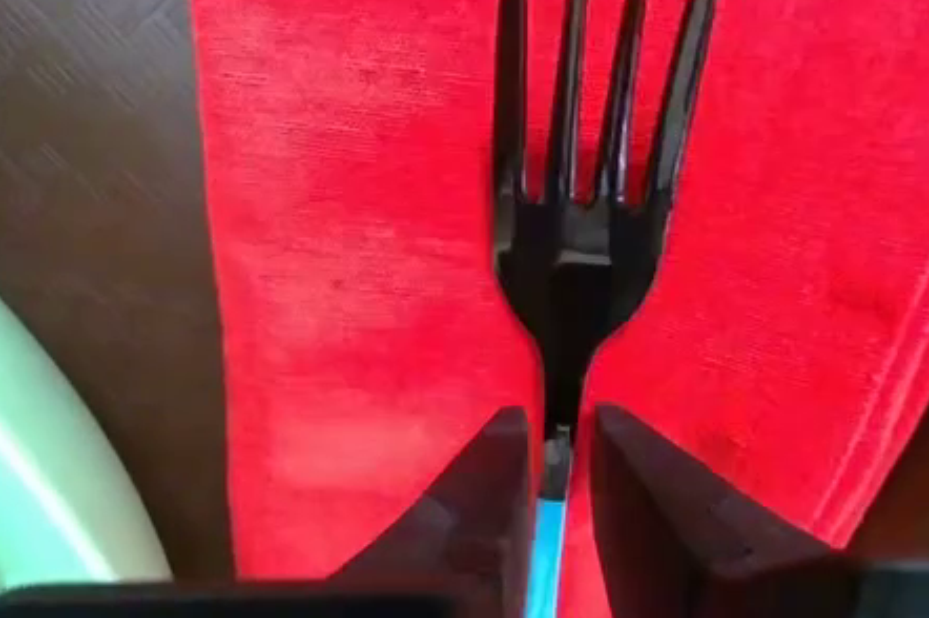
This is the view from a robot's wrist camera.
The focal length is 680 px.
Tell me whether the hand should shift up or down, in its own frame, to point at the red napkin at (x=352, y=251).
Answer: Up.
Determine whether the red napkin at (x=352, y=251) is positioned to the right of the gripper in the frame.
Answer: No.
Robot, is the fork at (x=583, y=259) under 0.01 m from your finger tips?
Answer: No.
